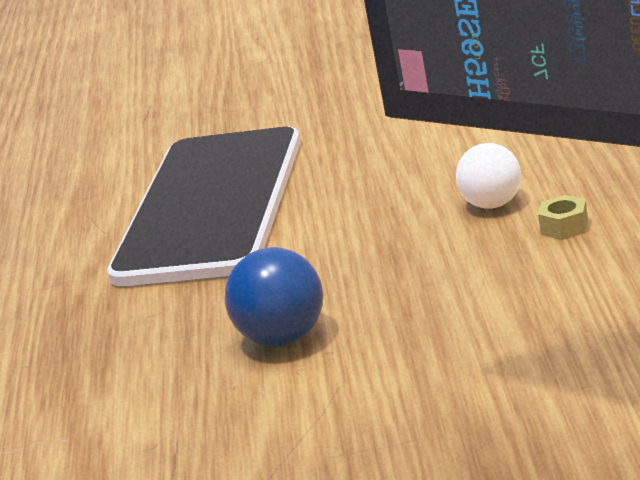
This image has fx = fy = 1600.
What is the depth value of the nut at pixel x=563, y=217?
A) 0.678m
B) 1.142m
A)
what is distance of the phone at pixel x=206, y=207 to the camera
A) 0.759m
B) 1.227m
A)
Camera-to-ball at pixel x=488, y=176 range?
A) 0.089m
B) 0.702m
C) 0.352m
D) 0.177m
B)
